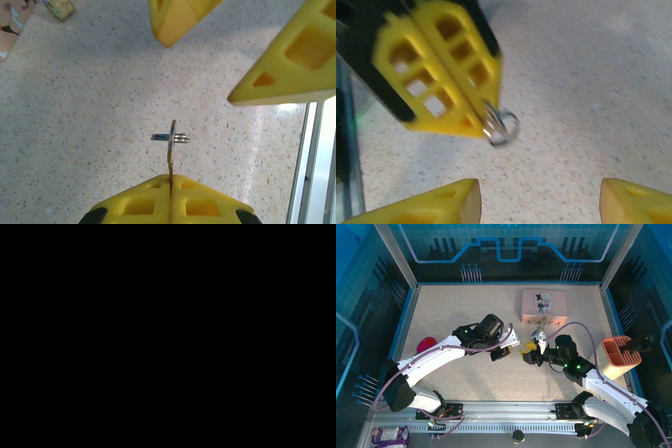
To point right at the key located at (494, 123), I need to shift 18mm left and 5mm up.
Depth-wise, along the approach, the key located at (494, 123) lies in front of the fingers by 32mm.
